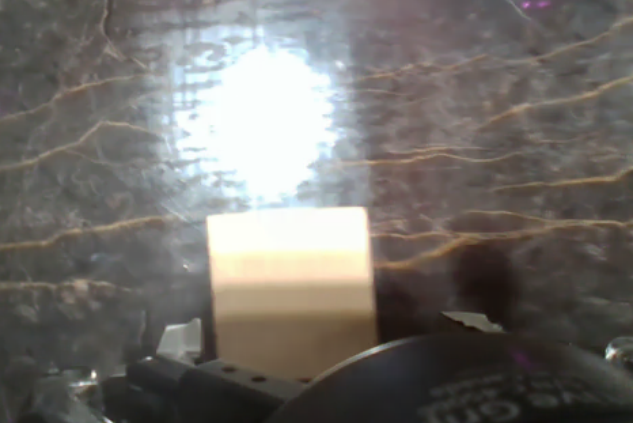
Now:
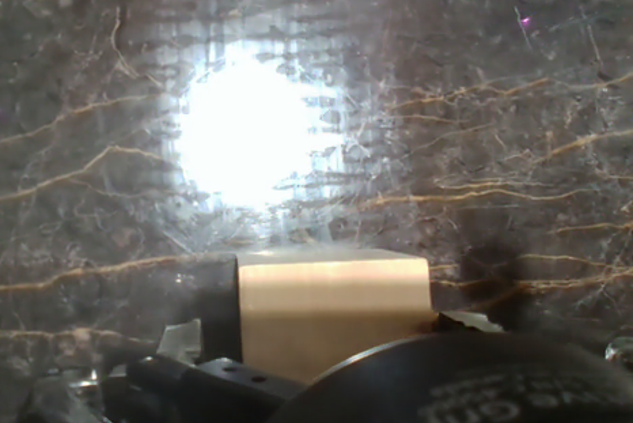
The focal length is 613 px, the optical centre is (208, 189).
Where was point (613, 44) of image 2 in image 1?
[542, 23]
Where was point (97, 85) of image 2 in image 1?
[89, 67]
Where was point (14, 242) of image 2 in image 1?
[20, 206]
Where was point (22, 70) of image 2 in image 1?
[23, 55]
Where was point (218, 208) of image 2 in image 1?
[197, 174]
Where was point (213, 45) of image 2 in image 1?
[190, 30]
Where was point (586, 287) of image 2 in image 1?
[522, 238]
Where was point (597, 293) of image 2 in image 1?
[531, 243]
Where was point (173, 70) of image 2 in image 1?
[155, 53]
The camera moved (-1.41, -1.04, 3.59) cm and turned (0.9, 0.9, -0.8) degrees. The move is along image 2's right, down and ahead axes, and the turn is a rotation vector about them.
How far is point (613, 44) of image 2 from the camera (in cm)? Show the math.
Match in image 1: (542, 23)
Lens distortion: small
Without the rotation = (542, 23) rotated by (-0.9, -0.9, 0.8) degrees = (530, 39)
Disparity in x = 530 - 613 = -83 px
Pixels from centre = 530 - 208 = 322 px
Depth = (focal length · move right - pixels from centre · move ahead) / disparity = (613 · (-1.41) - 322 · 3.59) / (-83) = (-864.33 - 1155.98) / (-83) = -2020.31 / (-83) = 24.3 cm
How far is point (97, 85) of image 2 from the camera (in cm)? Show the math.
Match in image 1: (89, 67)
Lens distortion: small
Without the rotation = (89, 67) rotated by (-0.9, -0.9, 0.8) degrees = (81, 75)
Disparity in x = 81 - 97 = -16 px
Pixels from centre = 81 - 208 = -127 px
Depth = (focal length · move right - pixels from centre · move ahead) / disparity = (613 · (-1.41) - (-127) · 3.59) / (-16) = (-864.33 - (-455.93)) / (-16) = -408.4 / (-16) = 25.5 cm
